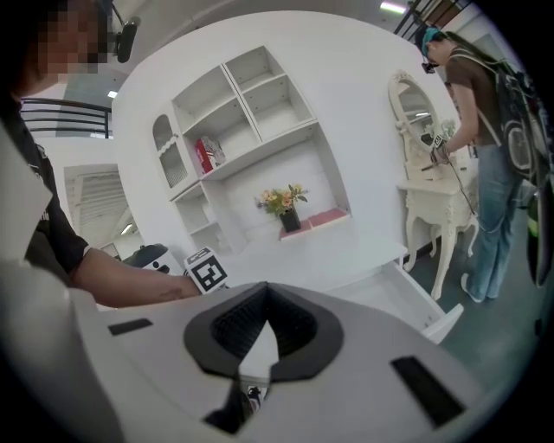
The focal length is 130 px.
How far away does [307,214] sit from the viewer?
88.4cm

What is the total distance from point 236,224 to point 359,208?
882 millimetres

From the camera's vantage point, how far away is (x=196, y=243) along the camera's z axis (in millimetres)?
823

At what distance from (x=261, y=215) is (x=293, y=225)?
0.286 metres

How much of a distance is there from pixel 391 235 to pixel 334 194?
0.480 m

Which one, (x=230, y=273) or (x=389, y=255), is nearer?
(x=389, y=255)

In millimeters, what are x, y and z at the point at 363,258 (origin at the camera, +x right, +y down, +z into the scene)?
(275, 112, 344)

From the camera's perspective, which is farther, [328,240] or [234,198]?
[234,198]

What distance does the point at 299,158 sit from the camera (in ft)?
2.609

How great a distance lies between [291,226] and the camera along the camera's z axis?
0.744 meters

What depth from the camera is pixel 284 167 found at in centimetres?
82.4

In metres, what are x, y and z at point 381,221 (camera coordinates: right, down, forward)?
(0.815, 0.003, 0.825)

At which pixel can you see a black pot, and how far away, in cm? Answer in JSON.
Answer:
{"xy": [288, 215], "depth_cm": 72.3}

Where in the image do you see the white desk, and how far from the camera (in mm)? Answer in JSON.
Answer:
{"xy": [325, 257], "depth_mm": 444}

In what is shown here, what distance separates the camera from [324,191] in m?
0.829

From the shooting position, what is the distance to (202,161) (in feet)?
2.338

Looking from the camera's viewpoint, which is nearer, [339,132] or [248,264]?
[248,264]

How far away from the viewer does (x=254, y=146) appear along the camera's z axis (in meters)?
0.598

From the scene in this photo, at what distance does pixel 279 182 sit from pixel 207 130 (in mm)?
590
